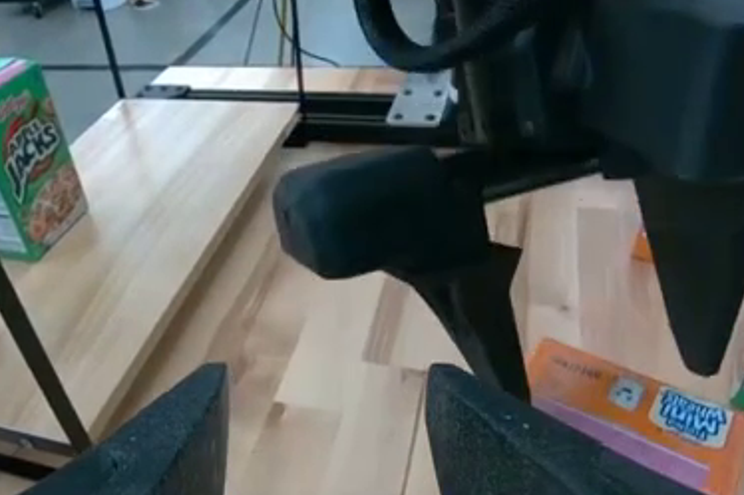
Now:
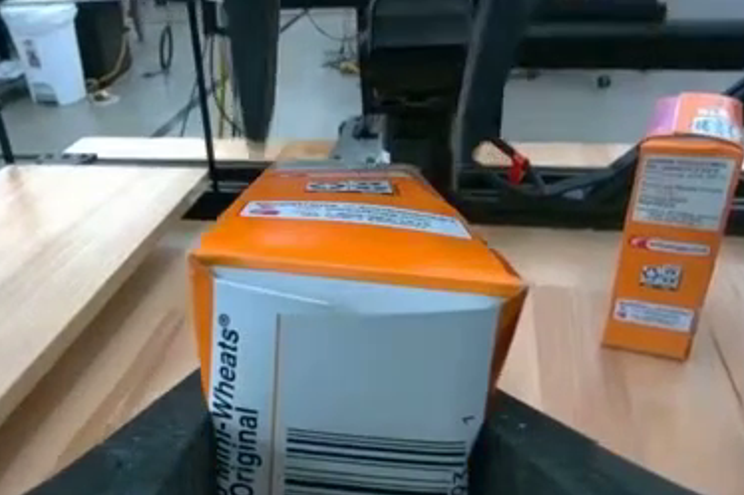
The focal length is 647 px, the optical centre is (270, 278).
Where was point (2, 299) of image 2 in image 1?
[153, 220]
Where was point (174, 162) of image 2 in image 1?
[261, 94]
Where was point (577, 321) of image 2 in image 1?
[613, 237]
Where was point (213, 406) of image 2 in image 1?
moved
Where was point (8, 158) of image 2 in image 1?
[120, 93]
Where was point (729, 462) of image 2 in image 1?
hidden
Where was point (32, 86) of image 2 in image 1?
out of view
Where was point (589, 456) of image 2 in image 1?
on the gripper
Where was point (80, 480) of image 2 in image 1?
on the gripper
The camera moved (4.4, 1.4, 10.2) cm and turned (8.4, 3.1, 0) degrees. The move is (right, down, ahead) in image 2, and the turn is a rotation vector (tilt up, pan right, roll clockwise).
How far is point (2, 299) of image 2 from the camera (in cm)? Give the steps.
Same point in image 1: (153, 220)
Lens distortion: small
With the camera's turn undone = (153, 220) rotated by (-8.4, -3.1, 0) degrees = (117, 315)
Parallax in x = 117 - 2 = 115 px
Pixels from centre = 117 - 270 = -153 px
Depth = (focal length * move right - pixels from centre * move ahead) / parallax = (647 * 4.4 - (-153) * 10.2) / 115 = (2846.8 - (-1560.6)) / 115 = 4407.4 / 115 = 38.3 cm
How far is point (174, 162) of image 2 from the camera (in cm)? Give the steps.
Same point in image 1: (261, 94)
Lens distortion: small
With the camera's turn undone = (261, 94) rotated by (-8.4, -3.1, 0) degrees = (227, 193)
Parallax in x = 227 - 174 = 53 px
Pixels from centre = 227 - 270 = -43 px
Depth = (focal length * move right - pixels from centre * move ahead) / parallax = (647 * 4.4 - (-43) * 10.2) / 53 = (2846.8 - (-438.6)) / 53 = 3285.4 / 53 = 62.0 cm
